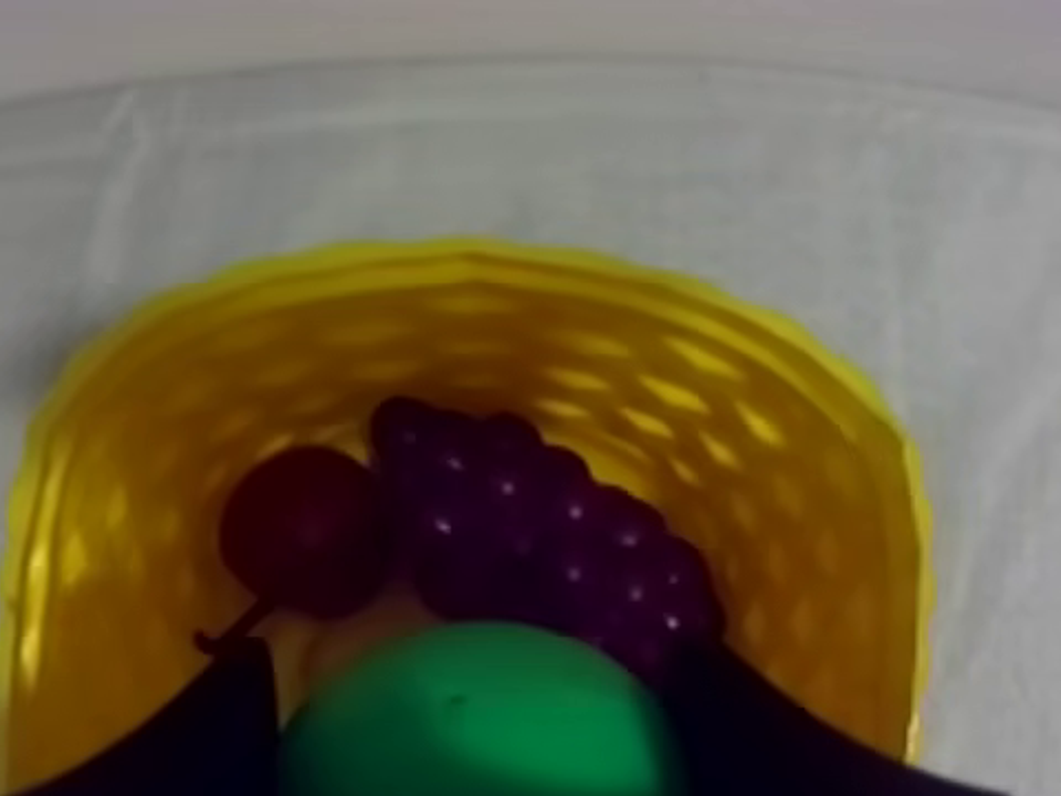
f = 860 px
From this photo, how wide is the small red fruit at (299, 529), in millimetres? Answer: 50 mm
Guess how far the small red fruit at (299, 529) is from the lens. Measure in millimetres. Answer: 240 mm
